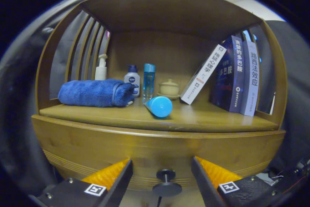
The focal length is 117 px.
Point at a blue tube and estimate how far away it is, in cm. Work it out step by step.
Pixel: (158, 106)
Edge pixels: (151, 113), (170, 100)
Size in the image = √((170 - 151)² + (113 - 100)²) = 23 px
Actual size ≈ 3.4 cm
Depth = focal length × actual size / size in the image = 117 × 3.4 / 23 = 17.3 cm
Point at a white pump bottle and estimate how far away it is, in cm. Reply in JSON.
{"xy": [100, 68], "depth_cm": 36.1}
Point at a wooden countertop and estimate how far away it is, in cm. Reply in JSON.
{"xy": [202, 120], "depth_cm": 17.9}
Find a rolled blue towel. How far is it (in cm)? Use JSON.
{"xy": [94, 93], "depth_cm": 19.8}
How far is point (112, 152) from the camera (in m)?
0.139
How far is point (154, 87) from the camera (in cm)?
48.4
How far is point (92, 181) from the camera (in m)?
0.075
